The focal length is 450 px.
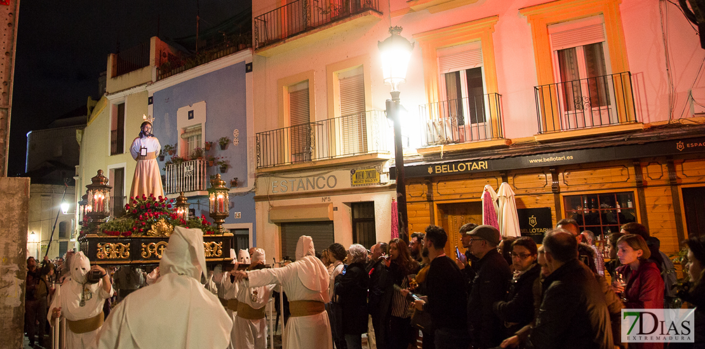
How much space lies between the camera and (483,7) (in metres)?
11.0

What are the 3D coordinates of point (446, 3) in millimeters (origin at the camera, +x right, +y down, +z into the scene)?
(2340, -4247, 11234)

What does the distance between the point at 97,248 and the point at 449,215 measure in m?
8.10

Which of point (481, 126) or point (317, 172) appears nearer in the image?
point (481, 126)

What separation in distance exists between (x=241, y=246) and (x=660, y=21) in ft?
41.7

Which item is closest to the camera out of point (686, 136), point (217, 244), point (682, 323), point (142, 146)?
point (682, 323)

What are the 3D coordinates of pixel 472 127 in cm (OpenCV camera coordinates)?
(295, -116, 1109)

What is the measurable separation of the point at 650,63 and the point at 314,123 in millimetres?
8245

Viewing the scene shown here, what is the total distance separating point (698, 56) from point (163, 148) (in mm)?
15878

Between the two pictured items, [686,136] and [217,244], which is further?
[686,136]

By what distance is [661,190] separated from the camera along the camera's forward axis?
8.78m

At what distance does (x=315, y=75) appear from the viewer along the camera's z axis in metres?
13.6

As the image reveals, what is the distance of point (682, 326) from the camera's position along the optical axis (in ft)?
13.1

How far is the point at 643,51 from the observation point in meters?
9.33

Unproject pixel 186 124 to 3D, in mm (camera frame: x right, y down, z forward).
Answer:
(-6023, -1808, 16422)

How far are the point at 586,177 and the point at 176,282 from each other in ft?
28.9

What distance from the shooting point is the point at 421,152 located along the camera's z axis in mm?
11281

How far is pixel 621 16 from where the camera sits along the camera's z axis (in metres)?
9.52

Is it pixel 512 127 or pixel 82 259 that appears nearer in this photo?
pixel 82 259

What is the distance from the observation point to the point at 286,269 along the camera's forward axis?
531 centimetres

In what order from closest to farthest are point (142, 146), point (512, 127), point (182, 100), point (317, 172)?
point (142, 146), point (512, 127), point (317, 172), point (182, 100)

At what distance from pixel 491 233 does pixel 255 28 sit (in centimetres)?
1255

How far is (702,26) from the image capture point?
8.21 metres
